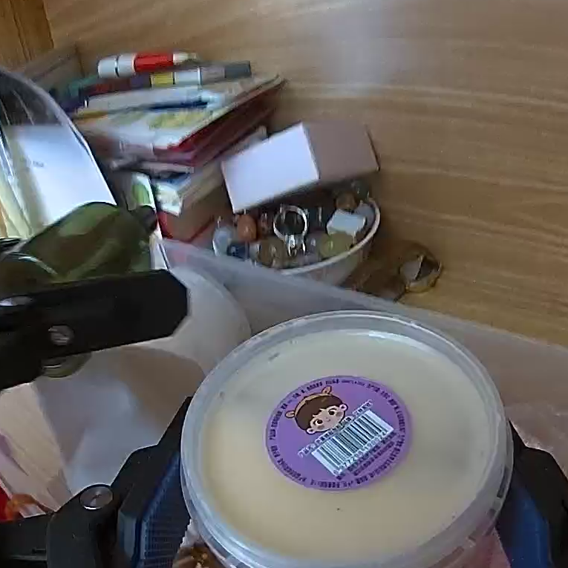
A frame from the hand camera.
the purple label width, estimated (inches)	1.1
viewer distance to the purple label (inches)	3.5
